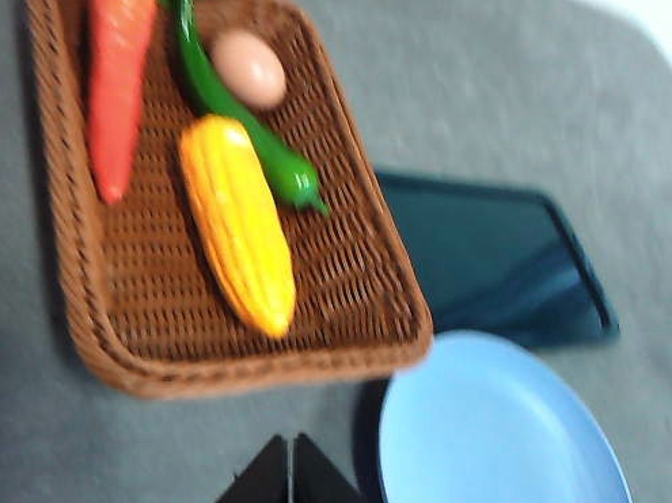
**Question:** After the wrist spins the camera 360 degrees about its viewing axis, where does the light-blue plate seen at 504,471 appear, right or left?
Options: left | right
**Answer:** right

**Question:** The light-blue plate seen at 504,471 lands on which side, right or left, if the image is flipped side-to-side?
Options: right | left
**Answer:** left

**Question:** Which of the corn or the red-orange carrot survives longer if the picture is cropped upward from its bottom?
Options: the red-orange carrot | the corn
**Answer:** the red-orange carrot

**Question:** Would a gripper moving from the red-orange carrot to the corn need to go rightward in the frame?
Options: yes | no
**Answer:** yes

**Question:** To keep the red-orange carrot in the shot while discarding one half, right or left, which half goes?
Options: right | left
**Answer:** right

